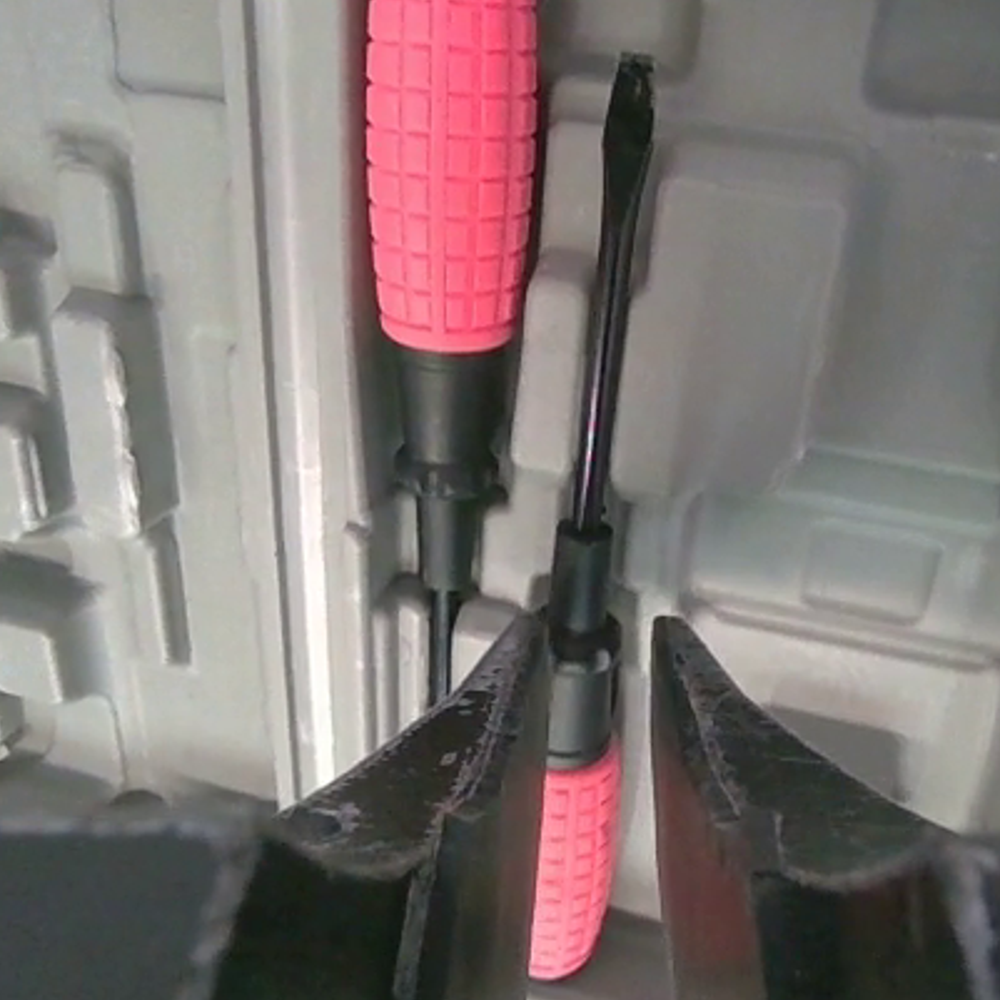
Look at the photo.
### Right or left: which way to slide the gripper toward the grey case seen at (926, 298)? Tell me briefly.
Right for the grey case seen at (926, 298).

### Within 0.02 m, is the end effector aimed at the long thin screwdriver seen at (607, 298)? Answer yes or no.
No

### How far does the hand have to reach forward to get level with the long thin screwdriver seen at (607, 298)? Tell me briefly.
Approximately 0.025 m.

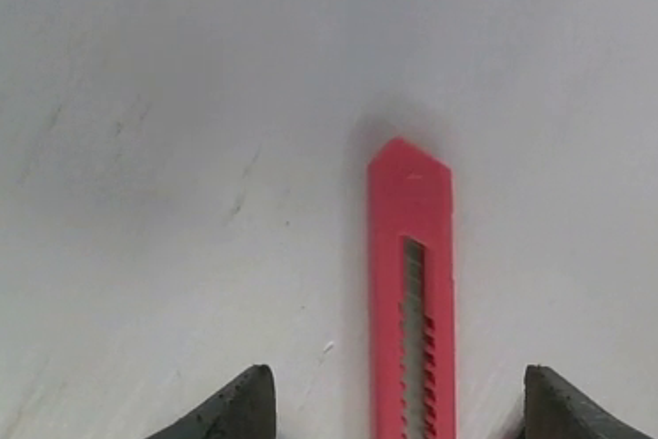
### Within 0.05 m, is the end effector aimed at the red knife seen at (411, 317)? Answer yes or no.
Yes

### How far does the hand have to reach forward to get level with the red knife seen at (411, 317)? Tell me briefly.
Approximately 0.038 m.

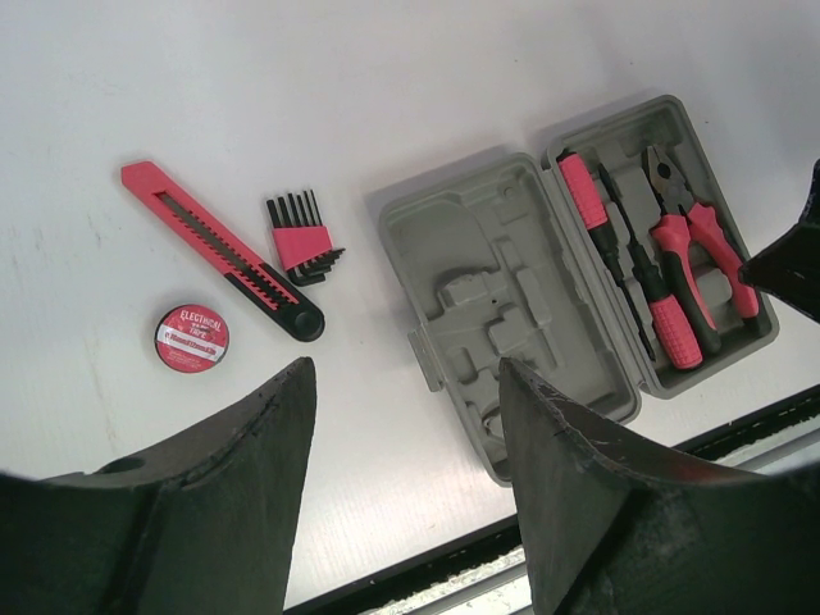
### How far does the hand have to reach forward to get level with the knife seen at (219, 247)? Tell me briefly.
Approximately 0.149 m.

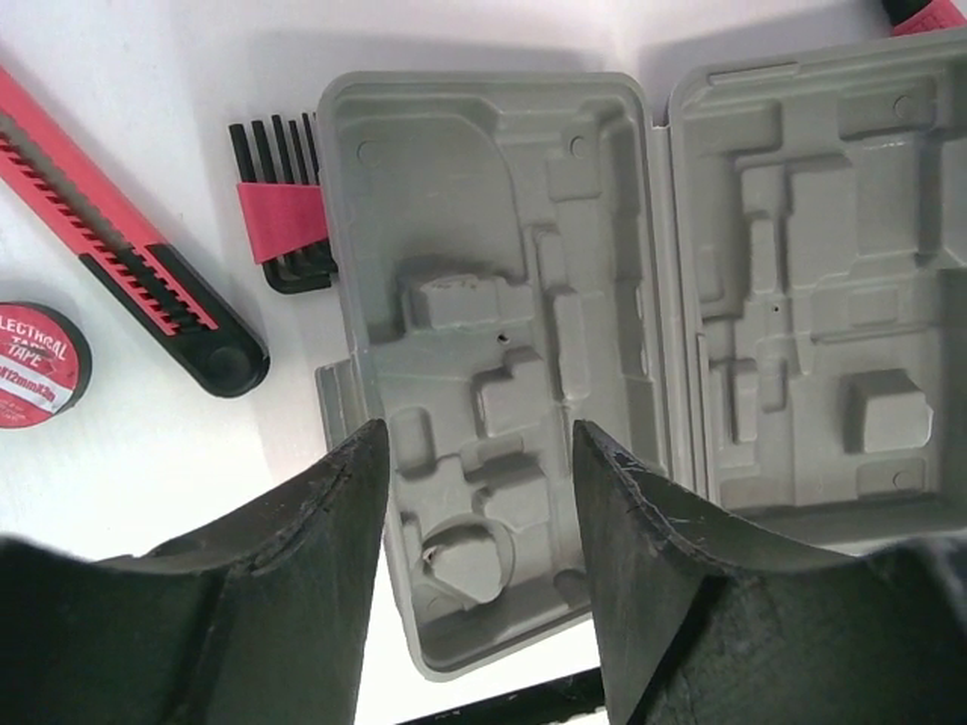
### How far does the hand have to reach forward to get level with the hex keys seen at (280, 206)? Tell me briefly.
Approximately 0.096 m.

